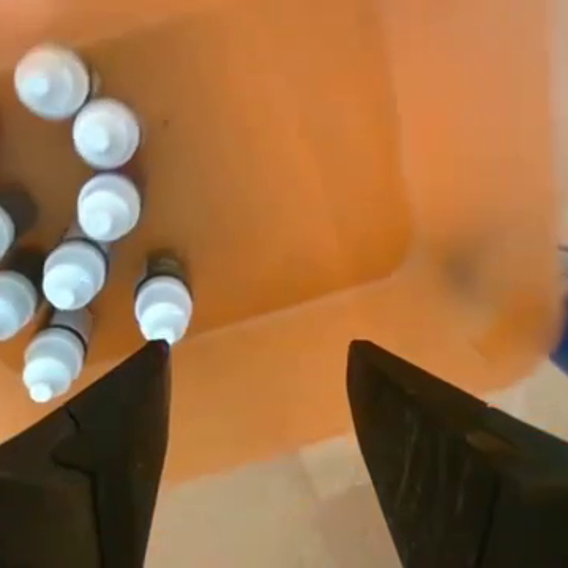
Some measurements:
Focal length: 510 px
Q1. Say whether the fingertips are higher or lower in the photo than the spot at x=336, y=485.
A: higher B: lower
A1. A

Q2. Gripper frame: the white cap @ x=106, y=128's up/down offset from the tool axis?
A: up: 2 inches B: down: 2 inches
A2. A

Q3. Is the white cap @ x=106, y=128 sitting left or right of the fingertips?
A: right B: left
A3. B

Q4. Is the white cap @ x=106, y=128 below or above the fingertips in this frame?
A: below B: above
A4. B

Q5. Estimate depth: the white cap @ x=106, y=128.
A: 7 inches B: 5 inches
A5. B

